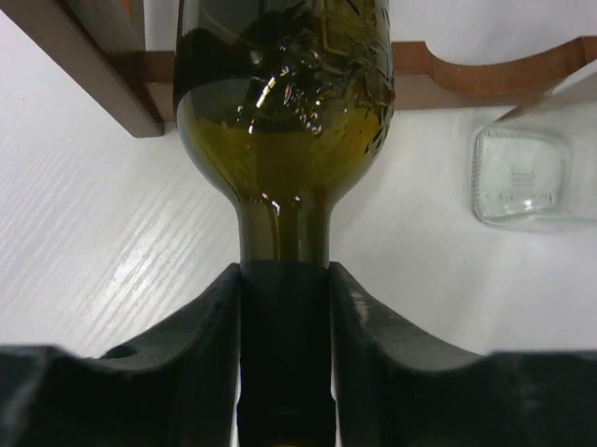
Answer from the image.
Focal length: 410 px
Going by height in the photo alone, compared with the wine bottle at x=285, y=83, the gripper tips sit lower.
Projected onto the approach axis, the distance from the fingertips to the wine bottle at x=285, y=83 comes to 1.9 cm.
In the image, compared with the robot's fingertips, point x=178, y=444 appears lower.
